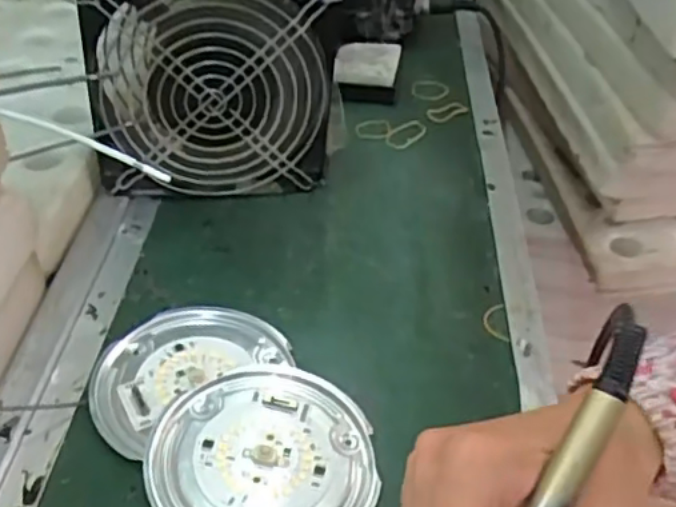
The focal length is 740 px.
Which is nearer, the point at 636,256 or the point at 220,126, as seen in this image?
the point at 220,126

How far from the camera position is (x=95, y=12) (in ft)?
1.37

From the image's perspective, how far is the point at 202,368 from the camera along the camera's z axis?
379 mm

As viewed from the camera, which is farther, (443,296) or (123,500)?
(443,296)

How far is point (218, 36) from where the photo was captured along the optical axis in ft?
1.43

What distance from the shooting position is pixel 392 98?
2.029 ft

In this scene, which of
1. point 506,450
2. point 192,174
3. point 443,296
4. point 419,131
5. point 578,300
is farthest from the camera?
point 578,300

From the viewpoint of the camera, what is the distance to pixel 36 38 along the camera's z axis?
0.62m

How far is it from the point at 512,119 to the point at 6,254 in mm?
663

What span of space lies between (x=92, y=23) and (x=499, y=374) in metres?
0.30

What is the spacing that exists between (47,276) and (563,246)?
53.8cm

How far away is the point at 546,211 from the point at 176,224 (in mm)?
449

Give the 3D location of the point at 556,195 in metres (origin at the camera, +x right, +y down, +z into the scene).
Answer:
(0.222, -0.058, 0.788)

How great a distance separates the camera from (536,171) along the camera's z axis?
2.793 feet

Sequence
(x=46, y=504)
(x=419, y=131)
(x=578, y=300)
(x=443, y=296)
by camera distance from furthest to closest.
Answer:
(x=578, y=300), (x=419, y=131), (x=443, y=296), (x=46, y=504)

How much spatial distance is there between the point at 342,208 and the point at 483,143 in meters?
0.14

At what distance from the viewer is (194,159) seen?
0.49 m

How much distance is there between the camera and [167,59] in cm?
43.9

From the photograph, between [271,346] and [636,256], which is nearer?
[271,346]

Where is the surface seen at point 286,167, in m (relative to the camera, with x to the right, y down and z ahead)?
(-0.035, -0.057, 0.500)

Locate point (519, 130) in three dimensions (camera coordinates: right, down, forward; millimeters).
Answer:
(204, -139, 875)

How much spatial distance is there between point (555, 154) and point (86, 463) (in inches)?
24.51

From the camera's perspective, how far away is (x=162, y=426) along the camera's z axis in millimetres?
350
